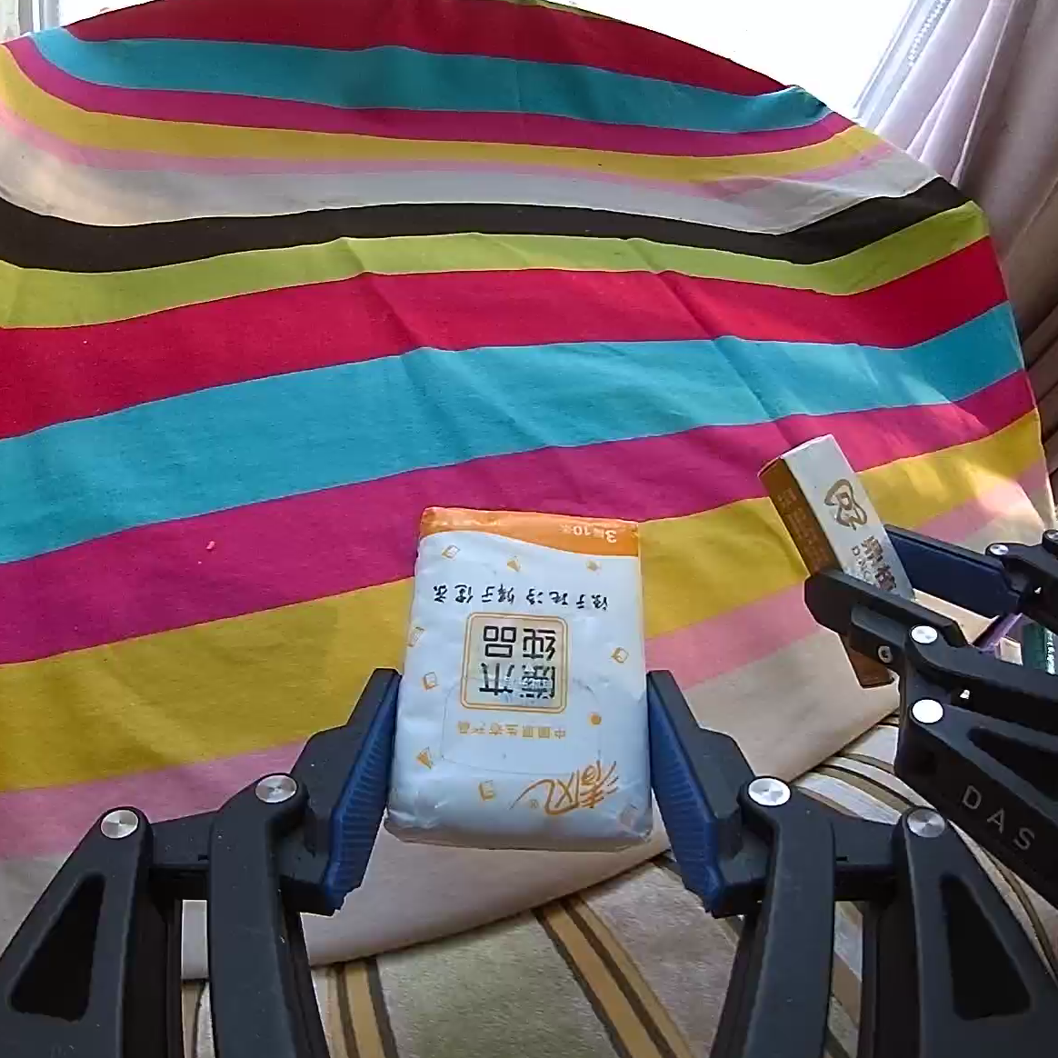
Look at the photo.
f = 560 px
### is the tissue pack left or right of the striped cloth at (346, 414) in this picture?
Right.

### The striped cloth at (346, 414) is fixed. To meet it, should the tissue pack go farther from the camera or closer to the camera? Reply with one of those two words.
Farther.

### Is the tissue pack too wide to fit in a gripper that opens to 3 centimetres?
Yes.

